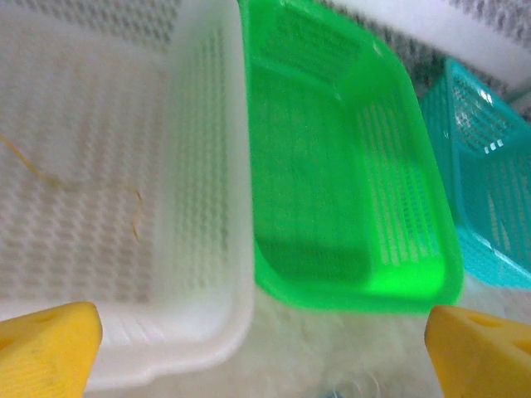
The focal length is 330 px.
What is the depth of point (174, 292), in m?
0.266
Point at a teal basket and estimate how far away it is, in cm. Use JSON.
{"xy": [479, 137], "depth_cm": 63.3}
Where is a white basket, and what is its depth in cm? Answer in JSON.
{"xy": [122, 91], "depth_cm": 33.2}
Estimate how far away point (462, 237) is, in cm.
39.3
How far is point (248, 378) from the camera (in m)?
0.291
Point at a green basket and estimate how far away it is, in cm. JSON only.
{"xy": [354, 232], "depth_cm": 41.8}
